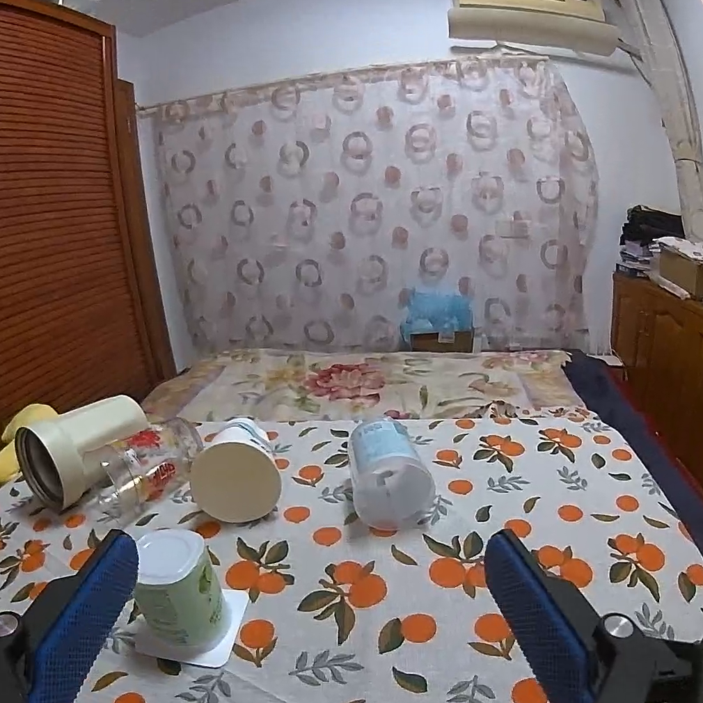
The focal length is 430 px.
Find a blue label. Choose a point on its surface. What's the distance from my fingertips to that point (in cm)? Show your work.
Where the fingertips would meet: at (314, 533), depth ~ 12.9 cm
Blue label: at (384, 438), depth ~ 31.6 cm
Ahead = object depth - fingertip depth = 31.6 - 12.9 = 18.7 cm
Right of the fingertips ~ 5.4 cm
Down from the fingertips ~ -2.0 cm
Total distance = sqrt(ahead**2 + right**2 + down**2) = sqrt(18.7**2 + 5.4**2 + (-2.0)**2) = 19.6 cm
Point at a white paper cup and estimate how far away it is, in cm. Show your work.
Position in the image: (234, 475)
Edges: (207, 445), (273, 508)
Span in the image = sqrt((273 - 207)**2 + (508 - 445)**2) = 91 px
True span ~ 7.1 cm
Depth = focal length * true span / span in the image = 430 * 7.1 / 91 = 33.5 cm
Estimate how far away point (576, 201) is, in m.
1.638
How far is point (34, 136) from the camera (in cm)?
81.3
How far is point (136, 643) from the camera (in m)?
0.226
